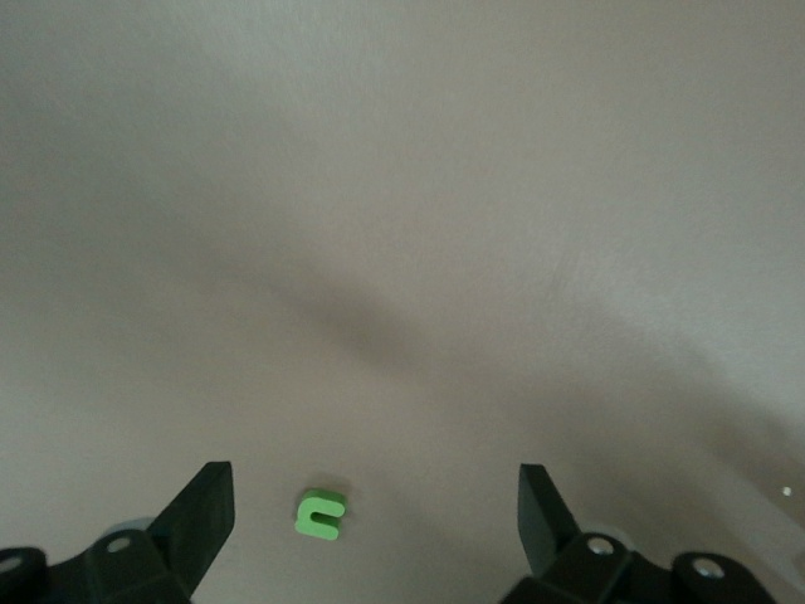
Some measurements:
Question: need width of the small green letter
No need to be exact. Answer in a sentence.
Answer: Edge to edge, the small green letter spans 2 cm.

